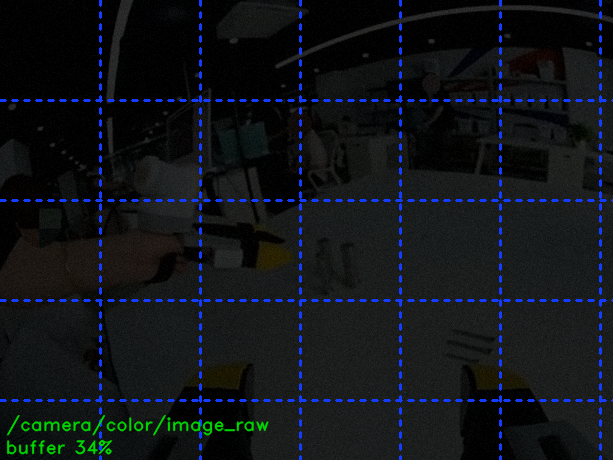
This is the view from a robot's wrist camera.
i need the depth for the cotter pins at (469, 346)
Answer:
Its depth is about 224mm.
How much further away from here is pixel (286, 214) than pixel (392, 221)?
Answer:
Depth difference is 202mm.
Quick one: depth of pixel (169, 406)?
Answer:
224mm or so.
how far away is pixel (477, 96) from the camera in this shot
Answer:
3881mm from the camera.
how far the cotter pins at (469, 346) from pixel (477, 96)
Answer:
Roughly 5439mm in a straight line.
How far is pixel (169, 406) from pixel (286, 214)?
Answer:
It's about 616mm.
